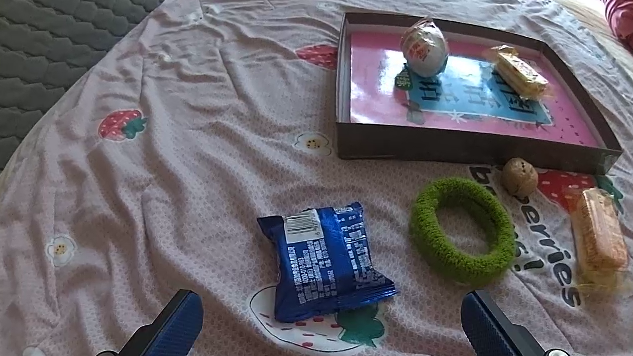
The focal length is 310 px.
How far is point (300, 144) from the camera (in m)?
0.271
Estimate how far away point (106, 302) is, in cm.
17.2
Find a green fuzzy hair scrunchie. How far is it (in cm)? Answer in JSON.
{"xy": [449, 192], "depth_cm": 21.8}
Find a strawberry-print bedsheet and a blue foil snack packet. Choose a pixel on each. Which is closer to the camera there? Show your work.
Strawberry-print bedsheet: pixel (134, 196), depth ≈ 22.1 cm
Blue foil snack packet: pixel (329, 274), depth ≈ 17.3 cm
Compare the depths: 17.3 < 22.1
Closer: blue foil snack packet
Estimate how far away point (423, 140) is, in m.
0.244
